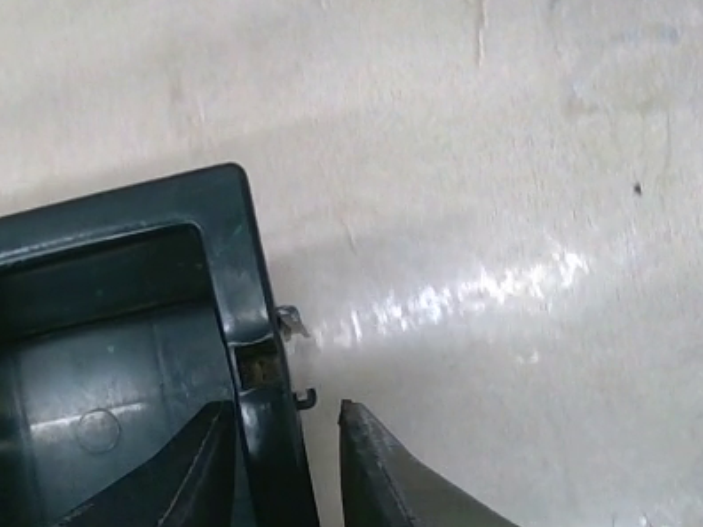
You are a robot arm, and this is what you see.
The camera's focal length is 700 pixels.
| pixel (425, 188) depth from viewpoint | 7.9 in |
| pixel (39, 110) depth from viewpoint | 8.0 in |
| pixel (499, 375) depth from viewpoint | 7.6 in |
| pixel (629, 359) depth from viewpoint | 7.6 in |
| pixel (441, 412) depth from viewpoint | 7.5 in |
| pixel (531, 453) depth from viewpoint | 7.4 in |
